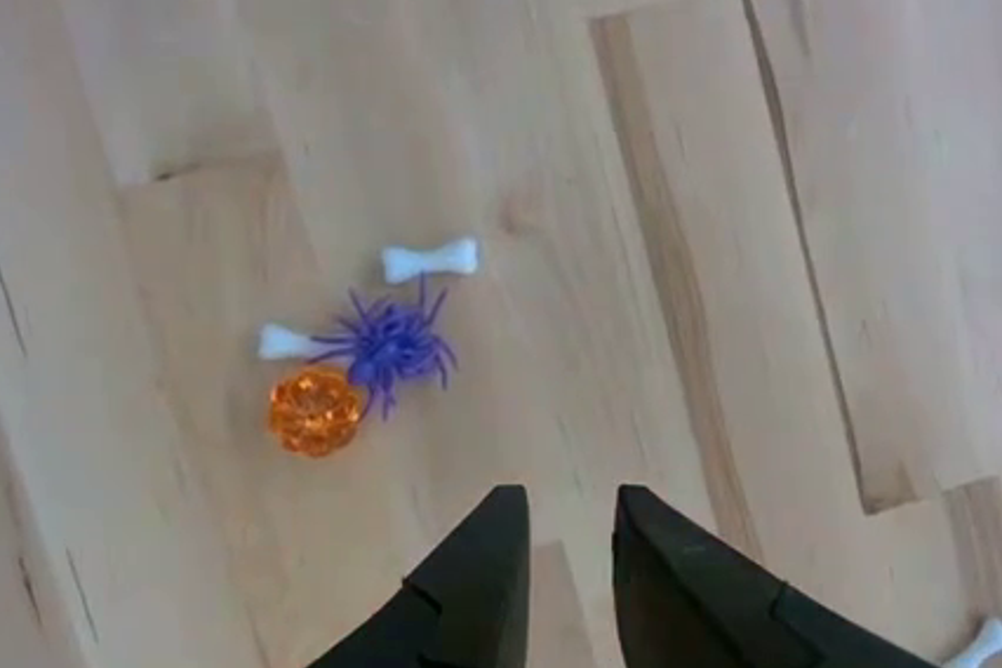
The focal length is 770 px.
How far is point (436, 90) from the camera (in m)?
0.20
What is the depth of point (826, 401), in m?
0.22
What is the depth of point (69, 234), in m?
0.20
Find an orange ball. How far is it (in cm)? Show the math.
Pixel: (311, 410)
Edge pixels: (269, 411), (365, 411)
Apparent span = 365 - 269 = 96 px
Real span: about 2.4 cm
Depth = focal length * real span / apparent span = 770 * 2.4 / 96 = 19.2 cm
